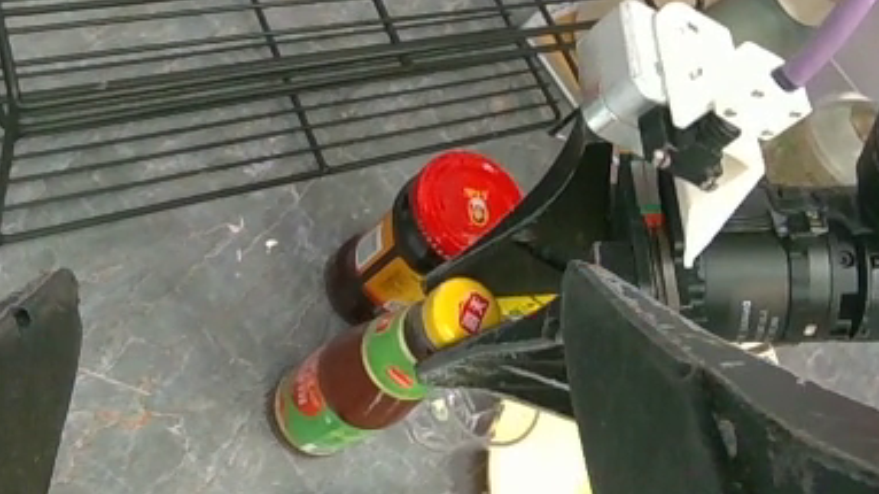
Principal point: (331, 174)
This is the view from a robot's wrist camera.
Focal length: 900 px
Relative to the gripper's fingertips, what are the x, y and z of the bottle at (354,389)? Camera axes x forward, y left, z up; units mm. (292, -14, -86)
